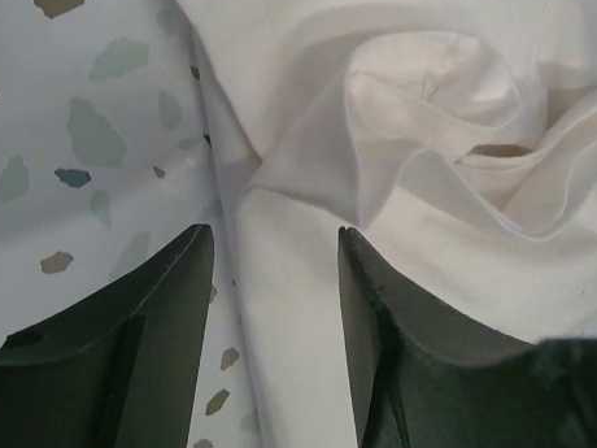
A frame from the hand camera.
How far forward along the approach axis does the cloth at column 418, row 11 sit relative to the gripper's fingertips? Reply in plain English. Close to 107 mm.
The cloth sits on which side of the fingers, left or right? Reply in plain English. The answer is right.
